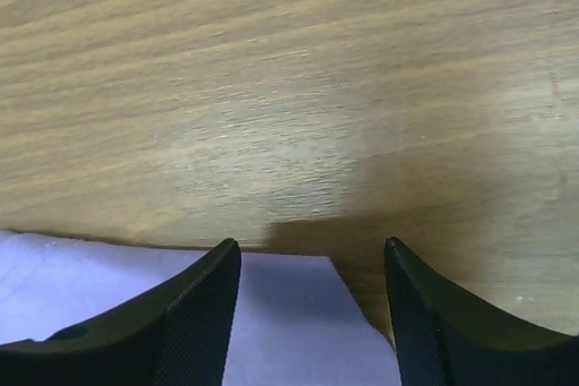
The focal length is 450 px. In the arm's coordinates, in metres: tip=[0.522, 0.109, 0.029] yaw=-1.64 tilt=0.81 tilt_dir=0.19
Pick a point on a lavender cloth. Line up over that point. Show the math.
Lavender cloth: at (290, 369)
Going straight down, the gripper lands at: (318, 241)
Offset right in the picture ≈ -0.013 m
Offset up in the picture ≈ -0.051 m
Picture right, in the arm's axes = (cos(yaw), sin(yaw)) = (cos(-1.64), sin(-1.64)) = (-0.069, -0.998)
Picture up, in the arm's axes = (-sin(yaw), cos(yaw)) = (0.998, -0.069)
Move = offset right × picture right + offset up × picture up = -0.013 × (-0.069, -0.998) + (-0.051) × (0.998, -0.069) = (-0.050, 0.016) m
Target = tip + move = (0.522, 0.109) + (-0.050, 0.016) = (0.472, 0.125) m
Length of the move = √((-0.050)² + 0.016²) = 0.052 m
Lined up to begin with (within 0.02 m)? 0.052 ≥ 0.02, so no
